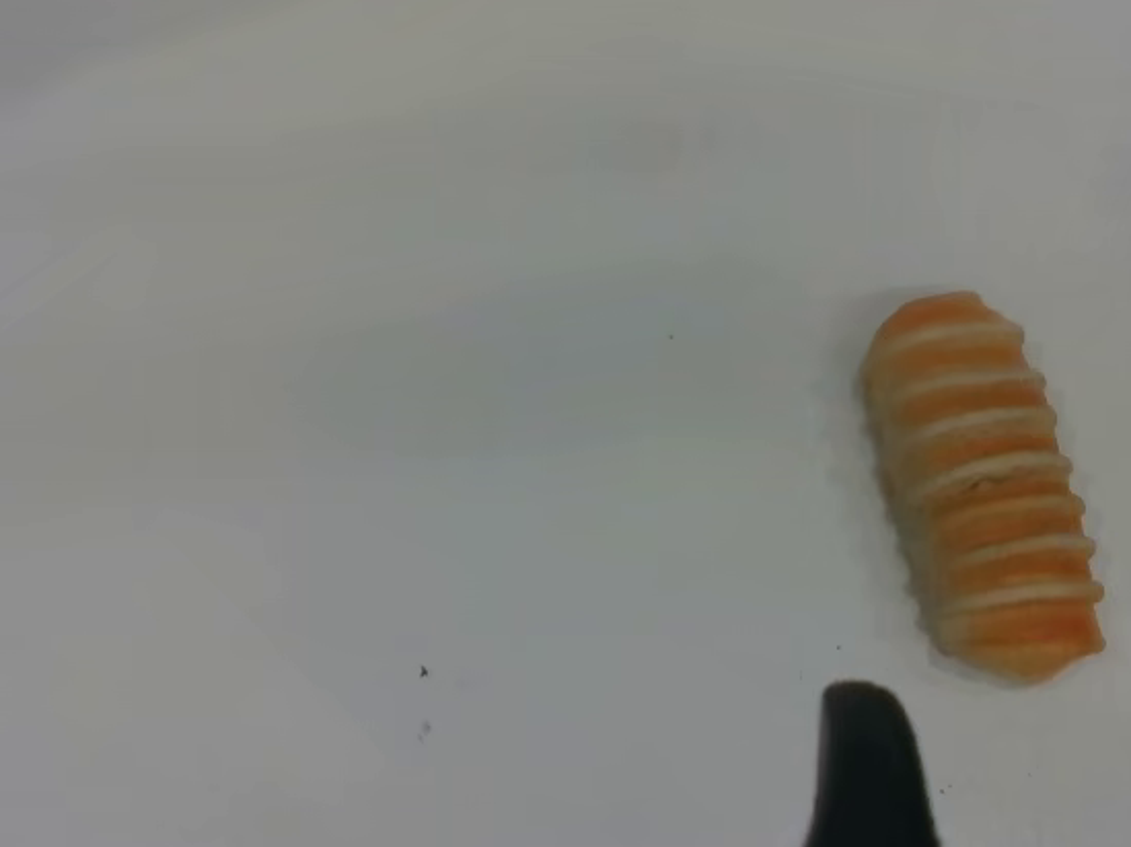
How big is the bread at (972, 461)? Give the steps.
Physical size ≈ 14.7 cm
Edges: (922, 298), (1039, 679)
Size in the image = √((1039 − 922)² + (679 − 298)²) = 399 px
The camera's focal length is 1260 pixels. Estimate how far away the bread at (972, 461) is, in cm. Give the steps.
Distance from the camera = focal length × physical size ÷ size in the image = 1260 × 14.7 ÷ 399 = 46.4 cm
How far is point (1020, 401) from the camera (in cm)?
45.6
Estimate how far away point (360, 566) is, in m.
0.476
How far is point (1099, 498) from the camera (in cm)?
48.4
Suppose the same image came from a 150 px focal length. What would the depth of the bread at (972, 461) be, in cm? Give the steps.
Distance from the camera = focal length × physical size ÷ size in the image = 150 × 14.7 ÷ 399 = 5.5 cm
